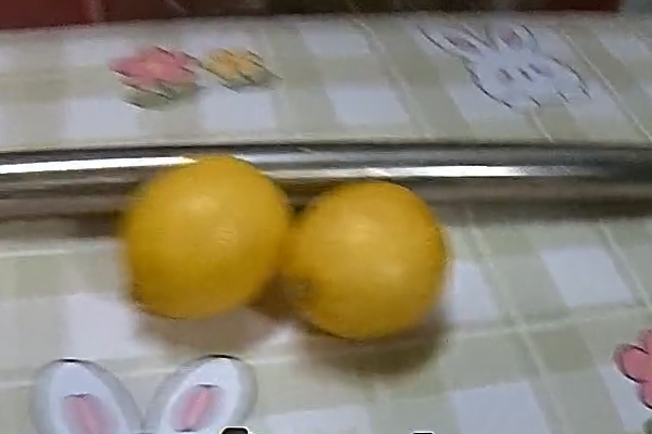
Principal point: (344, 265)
- Estimate where the printed rabbit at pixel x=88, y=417 is relative to the camera in 3D, returning x, y, z in centimeters with axes x right, y down, z forward.
= (-8.0, 5.4, 26.6)
